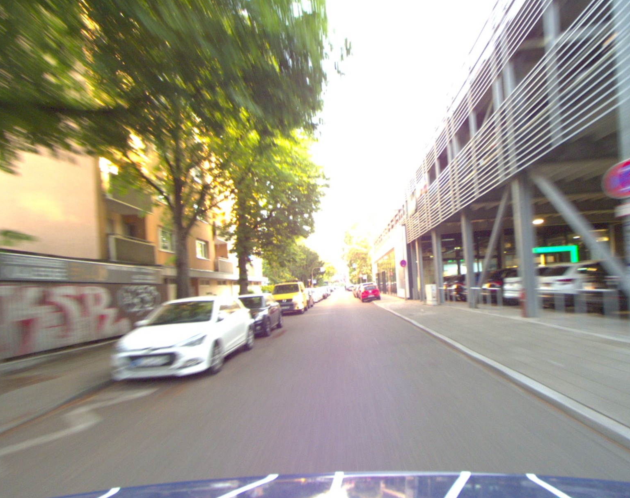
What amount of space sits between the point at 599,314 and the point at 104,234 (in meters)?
18.1

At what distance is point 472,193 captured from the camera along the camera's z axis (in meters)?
15.4

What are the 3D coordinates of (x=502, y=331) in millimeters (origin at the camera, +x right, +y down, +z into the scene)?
(4987, 2188, 9379)

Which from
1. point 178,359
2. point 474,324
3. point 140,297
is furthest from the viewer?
point 140,297

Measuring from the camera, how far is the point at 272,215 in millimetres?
26319

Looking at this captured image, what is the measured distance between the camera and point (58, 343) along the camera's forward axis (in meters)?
9.29

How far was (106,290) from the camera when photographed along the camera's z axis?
1138cm

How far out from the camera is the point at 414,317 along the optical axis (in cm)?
1507

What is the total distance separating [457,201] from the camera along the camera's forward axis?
1642 cm

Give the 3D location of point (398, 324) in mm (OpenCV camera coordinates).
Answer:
(3301, 2947, 14105)

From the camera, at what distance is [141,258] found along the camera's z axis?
60.4 feet

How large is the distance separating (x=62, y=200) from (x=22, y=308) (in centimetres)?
904

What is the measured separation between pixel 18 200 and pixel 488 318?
18.7 m

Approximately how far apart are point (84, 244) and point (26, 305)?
7.92 metres

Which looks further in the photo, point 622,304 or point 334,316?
point 334,316

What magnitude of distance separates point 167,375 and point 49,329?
15.5 ft

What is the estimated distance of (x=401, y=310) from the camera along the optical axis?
19.0 meters

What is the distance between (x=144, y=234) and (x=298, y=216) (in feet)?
32.7

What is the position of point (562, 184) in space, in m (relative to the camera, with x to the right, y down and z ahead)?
(10.77, -2.77, 15.83)

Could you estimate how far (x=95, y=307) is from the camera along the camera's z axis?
10808mm

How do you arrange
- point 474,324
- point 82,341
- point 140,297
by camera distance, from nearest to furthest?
point 82,341 → point 474,324 → point 140,297

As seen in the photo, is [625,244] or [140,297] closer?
[140,297]

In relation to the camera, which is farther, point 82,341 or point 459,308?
point 459,308
